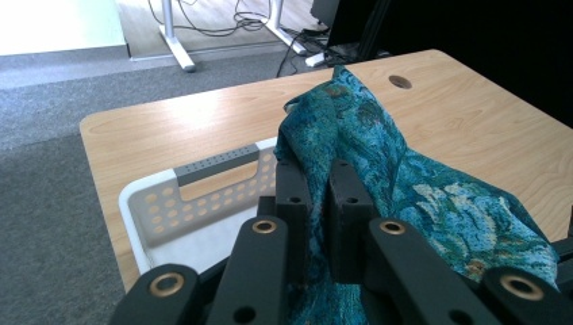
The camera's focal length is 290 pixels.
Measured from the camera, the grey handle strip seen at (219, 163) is 26.0 cm away.
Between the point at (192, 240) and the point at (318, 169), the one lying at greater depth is the point at (192, 240).
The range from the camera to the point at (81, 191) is 99.8 cm.
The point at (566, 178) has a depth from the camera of 46.6 cm.
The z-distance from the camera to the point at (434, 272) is 5.6 cm.
